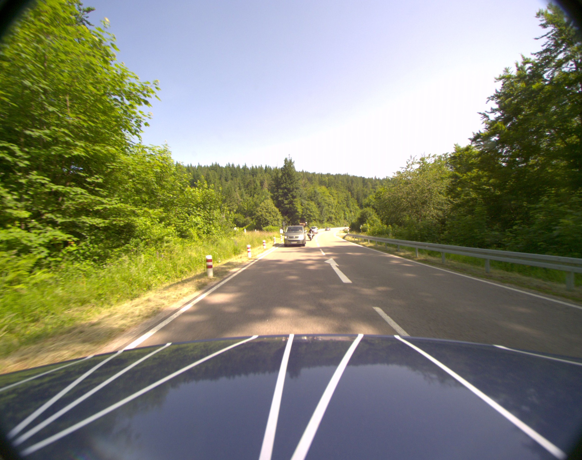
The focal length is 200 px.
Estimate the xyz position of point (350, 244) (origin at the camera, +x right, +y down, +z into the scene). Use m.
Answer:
(5.61, 1.22, 19.74)

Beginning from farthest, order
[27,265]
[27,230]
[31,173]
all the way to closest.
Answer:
[31,173] > [27,230] > [27,265]

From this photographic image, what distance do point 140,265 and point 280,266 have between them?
5.16m

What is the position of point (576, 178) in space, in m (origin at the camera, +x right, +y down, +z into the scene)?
(18.65, -3.53, 13.43)

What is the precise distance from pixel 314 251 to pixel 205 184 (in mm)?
9333

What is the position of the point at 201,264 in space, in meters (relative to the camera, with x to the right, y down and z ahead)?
(-4.37, 1.55, 9.81)

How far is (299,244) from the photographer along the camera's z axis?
21.4 m

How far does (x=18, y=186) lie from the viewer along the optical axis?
14.9 ft

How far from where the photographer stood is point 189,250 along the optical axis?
9.87 metres

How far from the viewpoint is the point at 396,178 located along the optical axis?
3332 cm

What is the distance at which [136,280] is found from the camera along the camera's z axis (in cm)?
598

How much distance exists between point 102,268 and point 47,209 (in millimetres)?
1952

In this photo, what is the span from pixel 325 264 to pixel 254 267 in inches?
130

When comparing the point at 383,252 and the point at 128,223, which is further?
the point at 383,252

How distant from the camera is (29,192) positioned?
463cm

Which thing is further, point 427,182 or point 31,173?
point 427,182

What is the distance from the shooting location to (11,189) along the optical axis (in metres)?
4.73

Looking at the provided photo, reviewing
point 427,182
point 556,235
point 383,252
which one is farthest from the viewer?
point 427,182

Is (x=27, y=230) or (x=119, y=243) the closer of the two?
(x=27, y=230)

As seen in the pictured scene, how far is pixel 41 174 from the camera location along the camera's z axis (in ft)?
16.8

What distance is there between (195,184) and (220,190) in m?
3.68

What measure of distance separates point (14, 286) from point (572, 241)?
46.7ft

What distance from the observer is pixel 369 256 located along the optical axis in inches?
473
